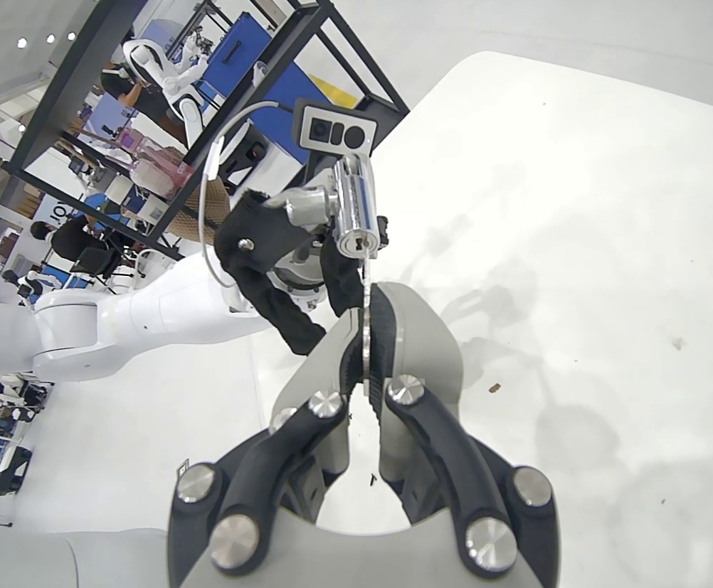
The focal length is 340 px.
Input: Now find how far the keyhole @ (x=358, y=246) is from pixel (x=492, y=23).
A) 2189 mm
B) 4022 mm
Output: A)
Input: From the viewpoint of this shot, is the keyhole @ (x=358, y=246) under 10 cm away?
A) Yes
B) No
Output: B)
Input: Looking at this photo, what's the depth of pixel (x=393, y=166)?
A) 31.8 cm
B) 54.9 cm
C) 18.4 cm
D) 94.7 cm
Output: B)
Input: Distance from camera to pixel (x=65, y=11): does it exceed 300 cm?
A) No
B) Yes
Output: B)
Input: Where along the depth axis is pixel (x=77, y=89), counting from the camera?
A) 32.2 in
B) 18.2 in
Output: A)
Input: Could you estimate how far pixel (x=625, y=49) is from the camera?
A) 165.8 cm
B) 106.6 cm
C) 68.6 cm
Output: B)
